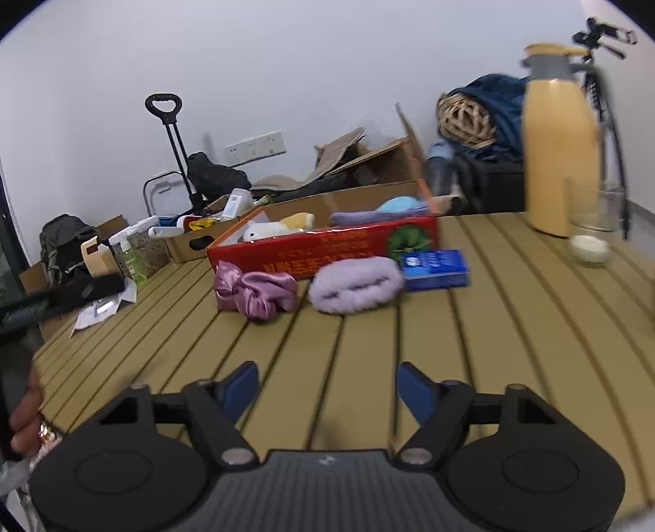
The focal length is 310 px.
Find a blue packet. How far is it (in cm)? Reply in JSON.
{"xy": [442, 268], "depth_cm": 31.9}
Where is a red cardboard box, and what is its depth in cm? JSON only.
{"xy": [299, 253], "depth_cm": 39.5}
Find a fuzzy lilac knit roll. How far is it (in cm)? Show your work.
Location: (351, 285)
Opposite edges: (308, 295), (401, 273)
Span in the image = √((401 − 308)² + (295 − 273)²) = 96 px
Real span ≈ 10.6 cm
Depth = focal length × real span ÷ span in the image = 310 × 10.6 ÷ 96 = 34.2 cm
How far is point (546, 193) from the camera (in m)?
0.356
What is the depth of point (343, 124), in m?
0.972
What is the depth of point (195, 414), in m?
0.071
